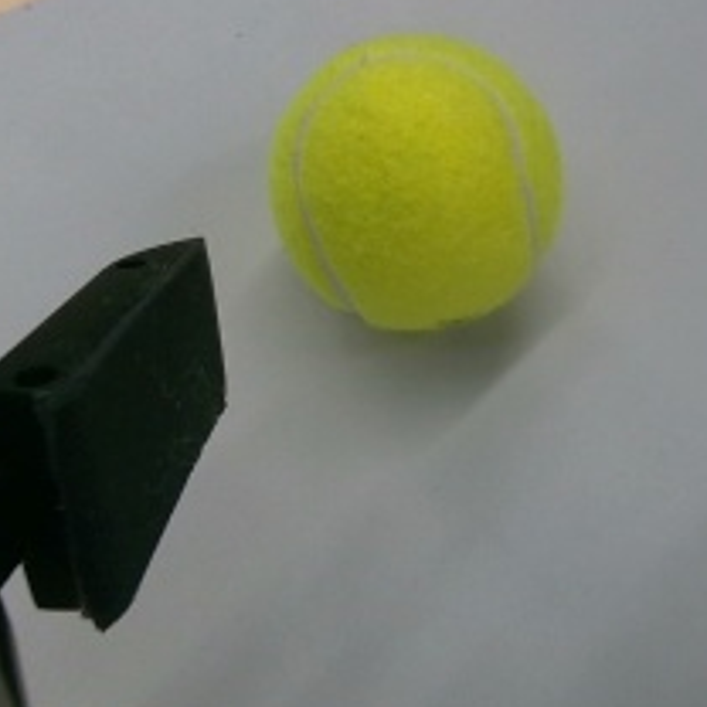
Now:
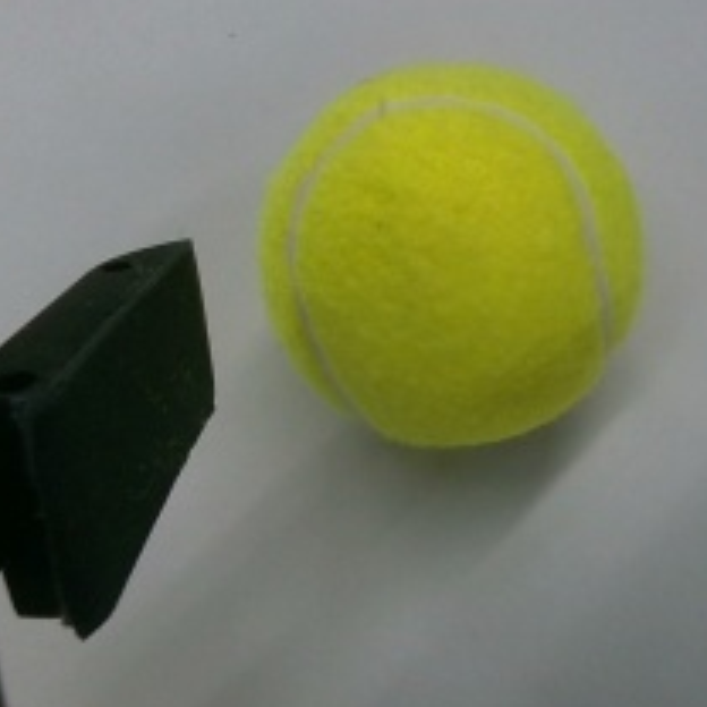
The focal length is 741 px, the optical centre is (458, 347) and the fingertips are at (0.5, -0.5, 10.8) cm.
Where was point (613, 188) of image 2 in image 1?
[534, 120]
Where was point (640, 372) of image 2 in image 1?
[573, 290]
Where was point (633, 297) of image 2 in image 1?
[555, 206]
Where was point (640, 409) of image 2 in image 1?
[576, 323]
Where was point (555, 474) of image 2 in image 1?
[505, 366]
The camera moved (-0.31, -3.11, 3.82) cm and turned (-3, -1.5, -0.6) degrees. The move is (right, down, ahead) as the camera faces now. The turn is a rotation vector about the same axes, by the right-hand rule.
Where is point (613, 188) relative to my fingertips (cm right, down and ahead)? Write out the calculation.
Match in image 1: (534, 120)
Lens distortion: small
Corrected for the turn = (534, 120) rotated by (3, 1.5, 0.6) degrees = (558, 77)
Disparity in y = 77 - 188 = -111 px
Pixels from centre = 77 - 347 = -270 px
Depth = (focal length * move down - pixels from centre * move ahead) / disparity = (741 * (-3.11) - (-270) * 3.82) / (-111) = (-2304.51 - (-1031.4)) / (-111) = -1273.11 / (-111) = 11.5 cm
Right of the camera = (x - centre x) * depth / focal length = (613 - 458) * 11.5 / 741 = 2.4 cm
Down from the camera = (y - centre y) * depth / focal length = (188 - 347) * 11.5 / 741 = -2.5 cm
From the fingertips = (right, down, depth) - fingertips = (2.4, -2.5, 11.5) - (0.5, -0.5, 10.8) = (1.9, -2.0, 0.7) cm
Would closing now pinch that exact spot? maybe
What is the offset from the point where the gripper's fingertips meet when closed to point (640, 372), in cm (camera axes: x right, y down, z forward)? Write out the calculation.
Match in image 1: (573, 290)
Lens distortion: small
Corrected for the turn = (573, 290) rotated by (3, 1.5, 0.6) degrees = (594, 252)
Disparity in y = 252 - 372 = -120 px
Pixels from centre = 252 - 347 = -95 px
Depth = (focal length * move down - pixels from centre * move ahead) / disparity = (741 * (-3.11) - (-95) * 3.82) / (-120) = (-2304.51 - (-362.9)) / (-120) = -1941.61 / (-120) = 16.2 cm
Right of the camera = (x - centre x) * depth / focal length = (640 - 458) * 16.2 / 741 = 4.0 cm
Down from the camera = (y - centre y) * depth / focal length = (372 - 347) * 16.2 / 741 = 0.5 cm
From the fingertips = (right, down, depth) - fingertips = (4.0, 0.5, 16.2) - (0.5, -0.5, 10.8) = (3.5, 1.0, 5.4) cm
Would closing now pinch that exact spot? no
